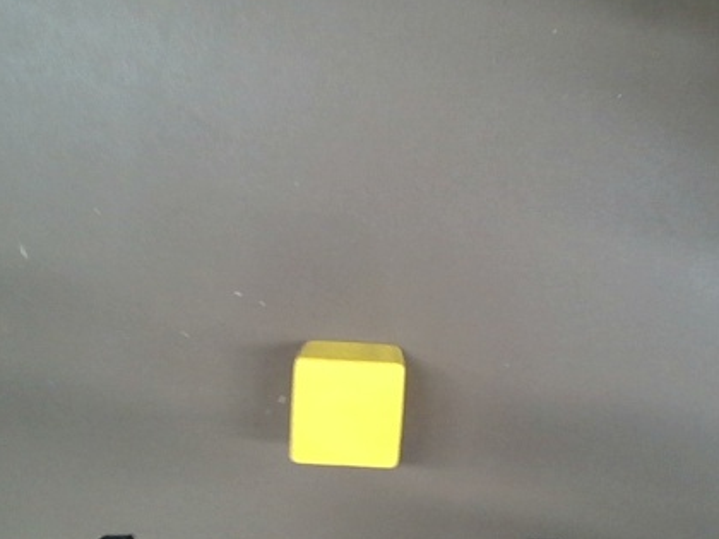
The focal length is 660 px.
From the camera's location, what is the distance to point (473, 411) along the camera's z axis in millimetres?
343

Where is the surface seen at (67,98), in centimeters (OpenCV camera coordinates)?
(-14.4, -8.4, 33.6)

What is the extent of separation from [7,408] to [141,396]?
0.235 feet

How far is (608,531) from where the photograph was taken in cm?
34.6

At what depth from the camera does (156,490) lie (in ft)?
1.15

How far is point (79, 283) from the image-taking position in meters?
0.34

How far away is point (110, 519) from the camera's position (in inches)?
13.89

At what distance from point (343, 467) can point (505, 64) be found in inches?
8.75

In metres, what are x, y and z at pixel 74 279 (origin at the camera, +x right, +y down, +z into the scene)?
(-0.146, 0.006, 0.343)

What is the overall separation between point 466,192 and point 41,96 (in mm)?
215

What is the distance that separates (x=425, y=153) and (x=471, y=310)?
0.08m

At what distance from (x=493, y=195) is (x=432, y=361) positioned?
0.296 ft

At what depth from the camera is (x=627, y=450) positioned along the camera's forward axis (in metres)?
0.34

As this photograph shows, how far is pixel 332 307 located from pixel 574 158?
143 mm

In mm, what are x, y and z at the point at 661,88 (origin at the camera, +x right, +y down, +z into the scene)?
(150, -90, 329)

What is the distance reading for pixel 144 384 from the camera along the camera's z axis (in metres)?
0.35

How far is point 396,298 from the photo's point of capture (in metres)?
0.34

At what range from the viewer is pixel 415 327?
0.34 meters
